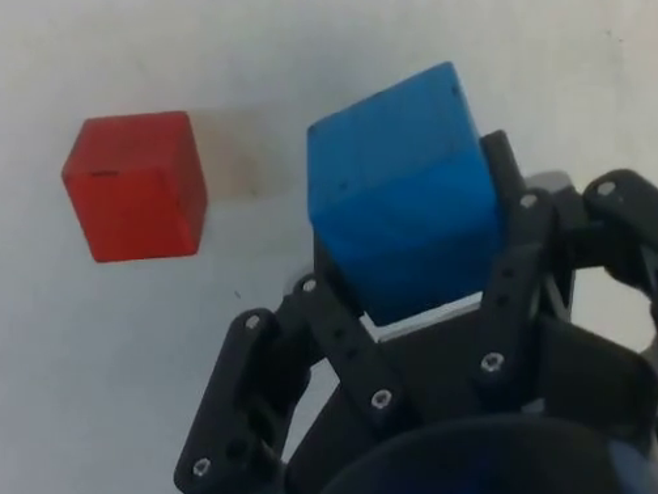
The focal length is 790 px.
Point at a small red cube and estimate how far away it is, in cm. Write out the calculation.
Position in the image: (134, 182)
Opposite edges: (129, 115), (140, 259)
Apparent size = sqrt((140 - 129)**2 + (259 - 115)**2) = 144 px
True size ~ 6.8 cm
Distance = focal length * true size / apparent size = 790 * 6.8 / 144 = 37.3 cm
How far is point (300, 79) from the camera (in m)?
0.36
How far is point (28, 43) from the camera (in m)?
0.36
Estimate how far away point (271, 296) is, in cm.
45.4
